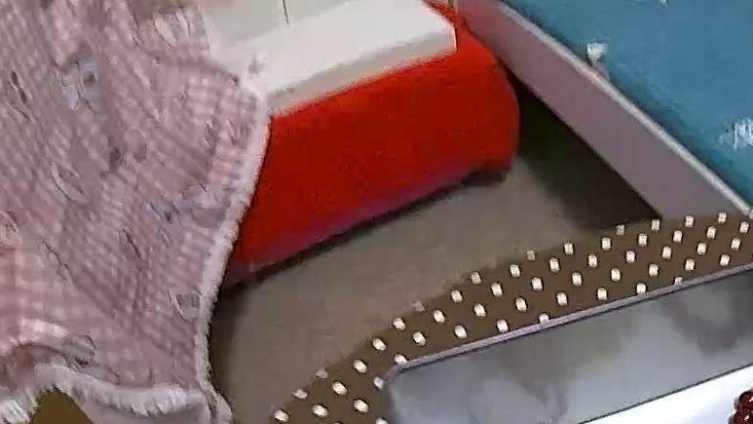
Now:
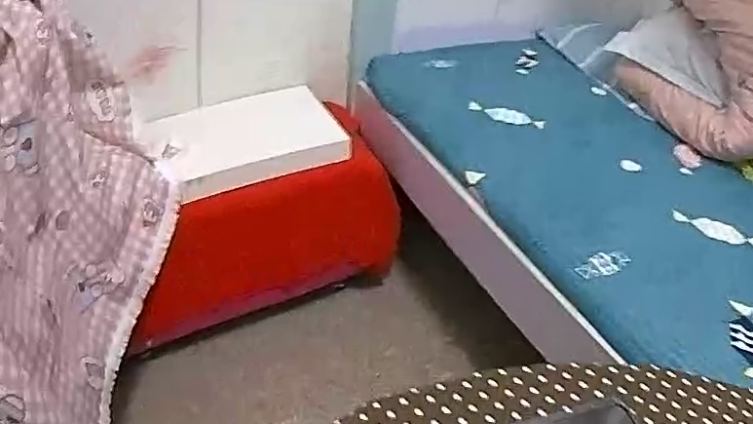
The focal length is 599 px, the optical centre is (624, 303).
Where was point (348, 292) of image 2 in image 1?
[467, 191]
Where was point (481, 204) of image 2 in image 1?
[607, 79]
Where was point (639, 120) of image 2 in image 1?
out of view
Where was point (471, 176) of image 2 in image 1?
[593, 51]
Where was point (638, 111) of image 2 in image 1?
out of view
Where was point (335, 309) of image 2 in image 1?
[455, 211]
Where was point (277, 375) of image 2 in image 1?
[393, 285]
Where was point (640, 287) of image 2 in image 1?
out of view
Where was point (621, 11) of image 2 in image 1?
out of view
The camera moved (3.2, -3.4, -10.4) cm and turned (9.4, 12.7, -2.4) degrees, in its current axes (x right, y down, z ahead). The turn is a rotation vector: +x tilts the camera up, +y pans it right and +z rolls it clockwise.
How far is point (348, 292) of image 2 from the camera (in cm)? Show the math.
In image 1: (467, 191)
Lens distortion: too large to triangulate
Depth ≈ 129.0 cm
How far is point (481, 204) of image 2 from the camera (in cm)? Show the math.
In image 1: (607, 79)
Lens distortion: too large to triangulate
Depth ≈ 101.0 cm
